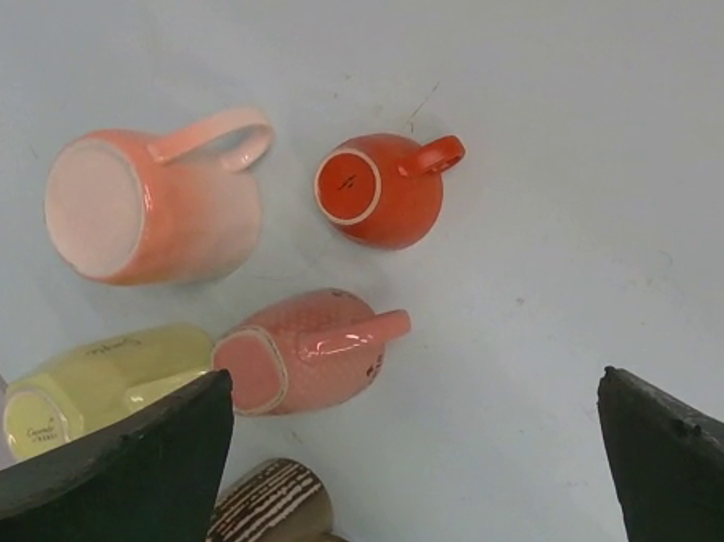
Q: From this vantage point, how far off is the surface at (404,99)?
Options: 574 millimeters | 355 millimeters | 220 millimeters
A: 355 millimeters
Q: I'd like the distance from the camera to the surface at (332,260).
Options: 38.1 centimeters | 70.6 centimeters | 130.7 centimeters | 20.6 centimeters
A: 38.1 centimeters
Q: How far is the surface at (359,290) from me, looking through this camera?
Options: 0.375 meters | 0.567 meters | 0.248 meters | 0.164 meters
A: 0.375 meters
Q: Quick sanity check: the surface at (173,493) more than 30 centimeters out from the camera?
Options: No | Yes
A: No
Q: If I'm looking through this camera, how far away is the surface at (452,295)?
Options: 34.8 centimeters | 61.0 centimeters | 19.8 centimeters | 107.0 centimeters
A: 34.8 centimeters
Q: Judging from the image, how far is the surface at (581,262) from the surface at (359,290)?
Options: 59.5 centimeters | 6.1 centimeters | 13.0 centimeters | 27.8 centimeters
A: 13.0 centimeters
